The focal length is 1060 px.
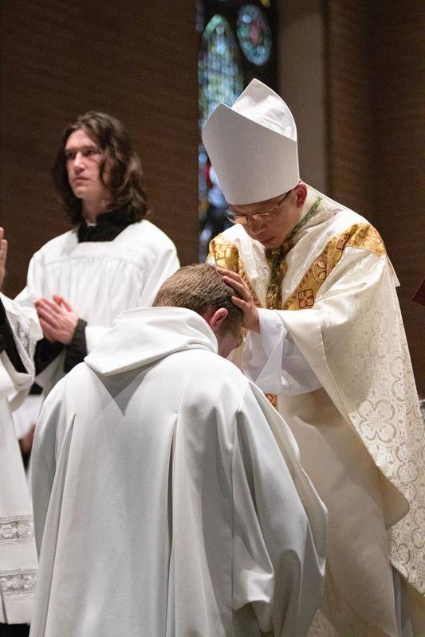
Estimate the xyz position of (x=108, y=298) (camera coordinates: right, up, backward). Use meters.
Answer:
(-0.48, 0.09, -4.88)

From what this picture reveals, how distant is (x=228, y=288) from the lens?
2887mm

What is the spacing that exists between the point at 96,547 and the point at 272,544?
0.42m

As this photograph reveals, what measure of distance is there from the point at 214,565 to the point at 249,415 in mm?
360

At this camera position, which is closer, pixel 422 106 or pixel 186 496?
pixel 186 496

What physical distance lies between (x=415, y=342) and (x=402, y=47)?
226 cm

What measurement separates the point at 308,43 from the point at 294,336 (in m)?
4.98

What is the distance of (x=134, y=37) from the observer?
691 centimetres

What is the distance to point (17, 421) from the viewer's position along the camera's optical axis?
576 centimetres

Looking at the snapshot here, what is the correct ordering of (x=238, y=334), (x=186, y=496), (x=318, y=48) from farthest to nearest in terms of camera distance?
(x=318, y=48) > (x=238, y=334) > (x=186, y=496)

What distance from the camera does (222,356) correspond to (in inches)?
115

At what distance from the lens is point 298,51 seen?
8047mm

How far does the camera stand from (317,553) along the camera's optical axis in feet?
8.63

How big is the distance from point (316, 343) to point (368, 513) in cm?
59

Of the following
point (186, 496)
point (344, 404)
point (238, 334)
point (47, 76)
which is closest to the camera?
point (186, 496)

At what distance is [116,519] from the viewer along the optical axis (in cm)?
251

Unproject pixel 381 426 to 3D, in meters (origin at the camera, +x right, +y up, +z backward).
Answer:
(0.56, -0.36, -3.55)

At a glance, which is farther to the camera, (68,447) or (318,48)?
(318,48)

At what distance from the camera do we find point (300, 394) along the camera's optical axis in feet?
12.2

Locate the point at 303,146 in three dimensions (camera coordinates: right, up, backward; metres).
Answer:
(0.67, 1.27, -7.80)

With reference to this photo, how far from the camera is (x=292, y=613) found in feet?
8.33

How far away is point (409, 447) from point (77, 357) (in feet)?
5.25

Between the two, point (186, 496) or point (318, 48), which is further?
point (318, 48)
